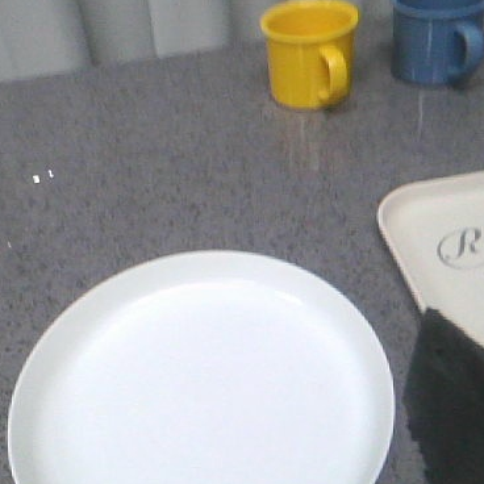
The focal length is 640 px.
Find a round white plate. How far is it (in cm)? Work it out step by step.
Pixel: (203, 411)
Endpoints: (11, 407), (393, 407)
Size in the image = 393 − 11 = 382 px
True size ≈ 18.5 cm
Distance = focal length × true size ÷ size in the image = 640 × 18.5 ÷ 382 = 31.0 cm
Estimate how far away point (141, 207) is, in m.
0.462
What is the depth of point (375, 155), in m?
0.471
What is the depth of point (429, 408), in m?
0.097
